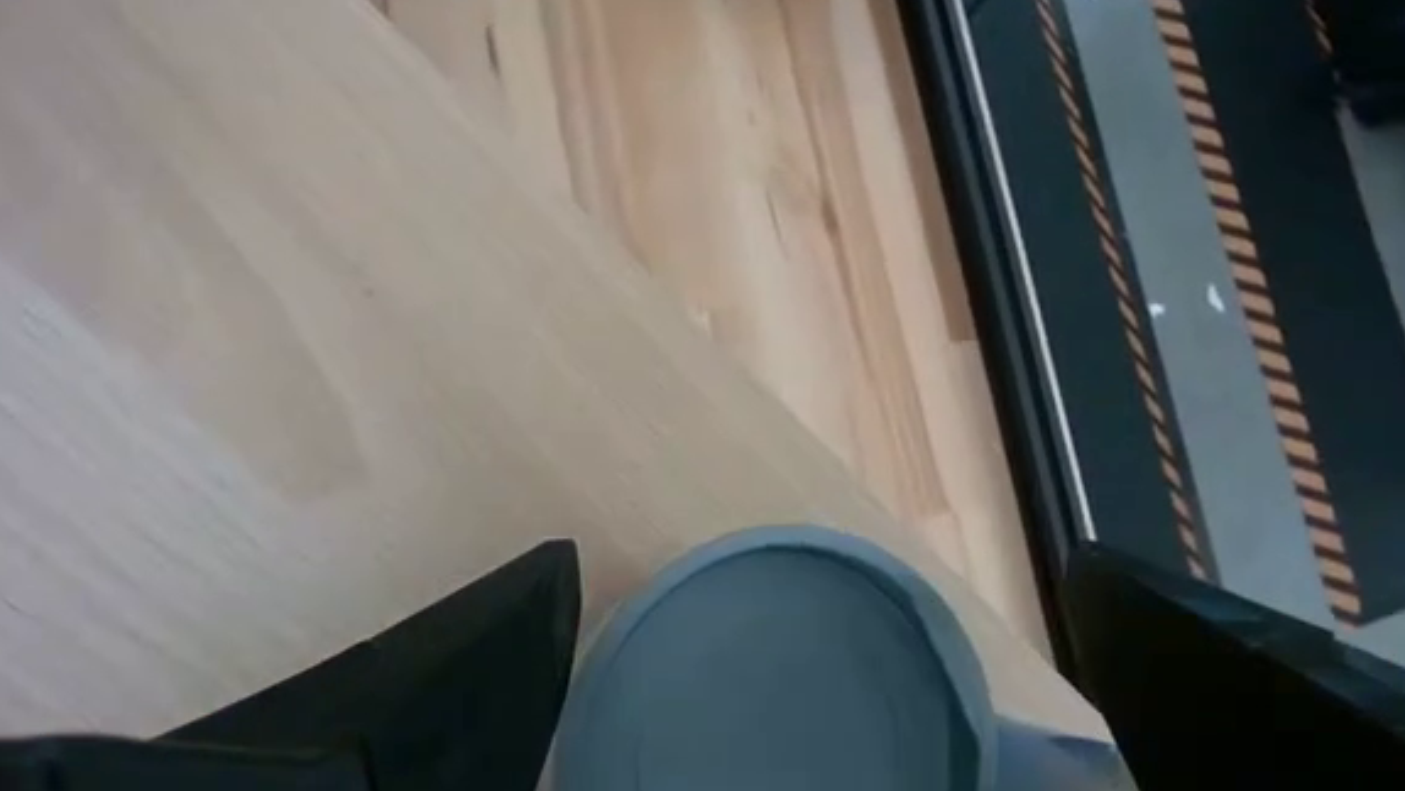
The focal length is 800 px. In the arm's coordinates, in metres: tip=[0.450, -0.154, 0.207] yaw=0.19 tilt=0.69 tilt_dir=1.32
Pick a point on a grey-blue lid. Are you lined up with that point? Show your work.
Grey-blue lid: at (774, 745)
Going straight down, the gripper lands at: (817, 570)
Gap right in the picture ≈ -0.006 m
Gap up in the picture ≈ -0.024 m
Picture right, in the arm's axes = (cos(yaw), sin(yaw)) = (cos(0.19), sin(0.19)) = (0.982, 0.189)
Picture up, in the arm's axes = (-sin(yaw), cos(yaw)) = (-0.189, 0.982)
Move = gap right * picture right + gap up * picture up = -0.006 * (0.982, 0.189) + (-0.024) * (-0.189, 0.982) = (-0.001, -0.025) m
Goal = tip + move = (0.450, -0.154) + (-0.001, -0.025) = (0.449, -0.179) m
Distance to move = sqrt((-0.001)^2 + (-0.025)^2) = 0.025 m
Lined up (within 0.02 m)? 0.025 >= 0.02, so no
